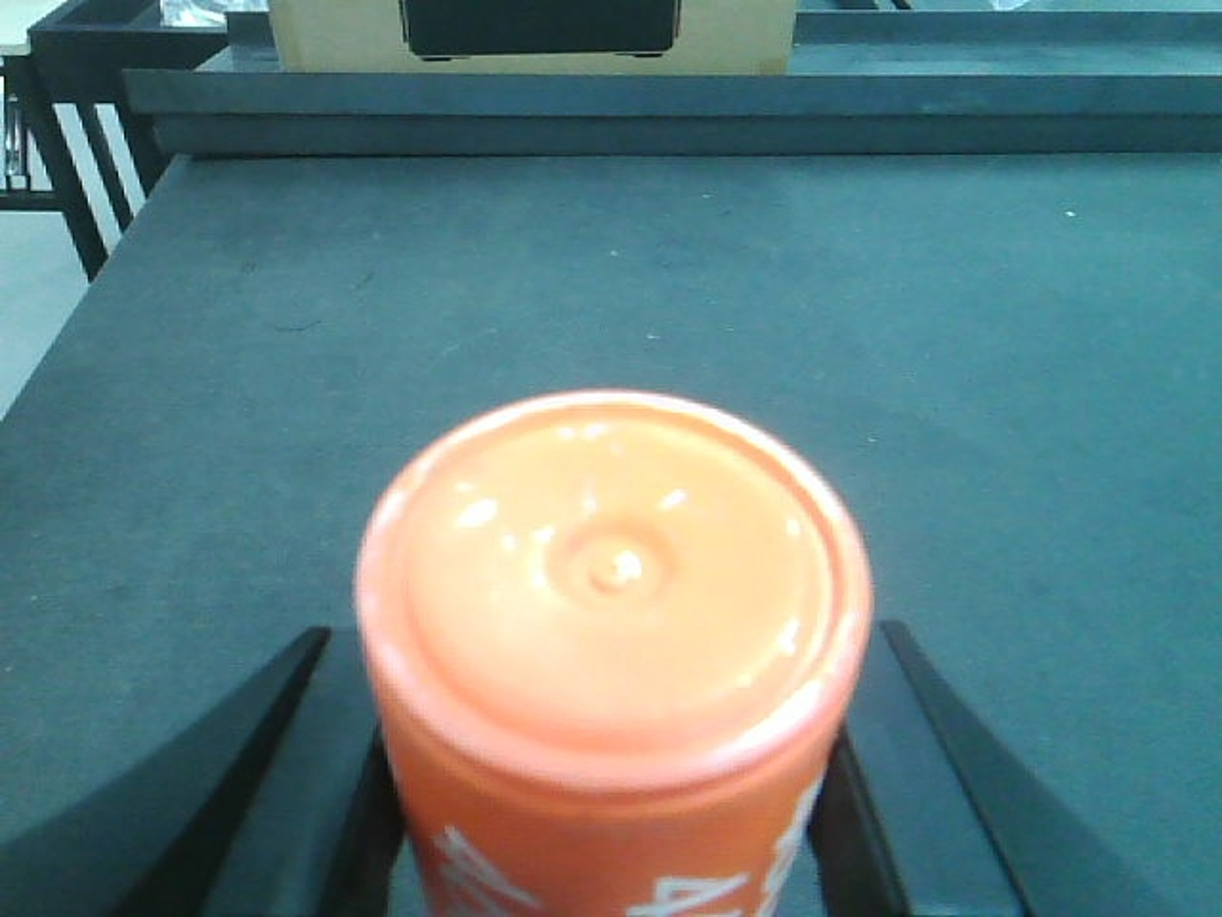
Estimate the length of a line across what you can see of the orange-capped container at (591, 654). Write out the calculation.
True span ≈ 4.5 cm
Edges: (367, 654), (862, 654)
Span in the image = 862 - 367 = 495 px
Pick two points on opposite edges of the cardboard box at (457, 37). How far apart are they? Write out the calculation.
True span ≈ 46.0 cm
Edges: (275, 37), (791, 37)
Span in the image = 791 - 275 = 516 px
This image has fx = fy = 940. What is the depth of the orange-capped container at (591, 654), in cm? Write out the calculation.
Depth = focal length × true span / span in the image = 940 × 4.5 / 495 = 8.5 cm
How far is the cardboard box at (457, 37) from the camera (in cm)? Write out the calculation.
Depth = focal length × true span / span in the image = 940 × 46.0 / 516 = 83.8 cm
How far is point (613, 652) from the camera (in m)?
0.085
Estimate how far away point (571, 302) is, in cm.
71.3
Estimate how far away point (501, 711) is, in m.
0.081
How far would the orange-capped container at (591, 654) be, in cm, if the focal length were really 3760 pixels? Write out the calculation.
Depth = focal length × true span / span in the image = 3760 × 4.5 / 495 = 34.2 cm
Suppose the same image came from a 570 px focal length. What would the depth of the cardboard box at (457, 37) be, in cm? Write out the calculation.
Depth = focal length × true span / span in the image = 570 × 46.0 / 516 = 50.8 cm
